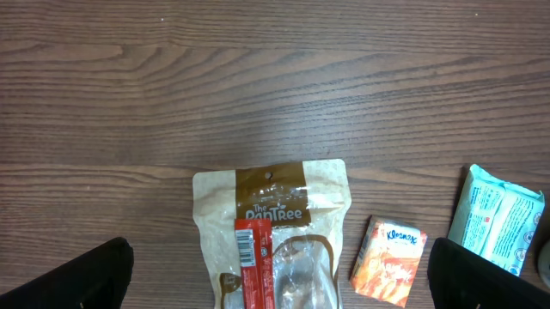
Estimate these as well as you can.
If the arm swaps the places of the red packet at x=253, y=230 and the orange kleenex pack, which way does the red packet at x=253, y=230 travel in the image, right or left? right
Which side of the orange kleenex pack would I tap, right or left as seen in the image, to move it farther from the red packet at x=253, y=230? left
